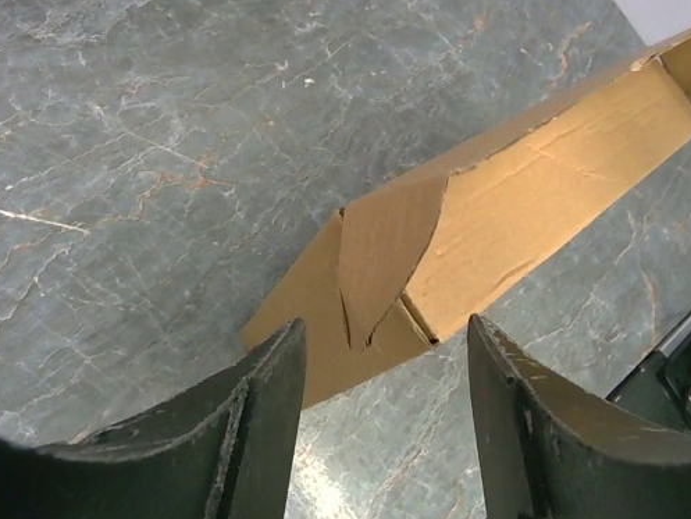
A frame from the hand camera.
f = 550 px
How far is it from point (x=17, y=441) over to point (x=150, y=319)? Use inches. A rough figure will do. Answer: Approximately 4 inches
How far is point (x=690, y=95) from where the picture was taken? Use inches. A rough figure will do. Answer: Approximately 12 inches
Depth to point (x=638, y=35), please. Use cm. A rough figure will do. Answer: Approximately 68 centimetres
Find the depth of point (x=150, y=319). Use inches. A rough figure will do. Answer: Approximately 13 inches
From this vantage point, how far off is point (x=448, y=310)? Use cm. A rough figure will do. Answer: Approximately 19 centimetres
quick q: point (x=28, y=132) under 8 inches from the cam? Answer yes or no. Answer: No
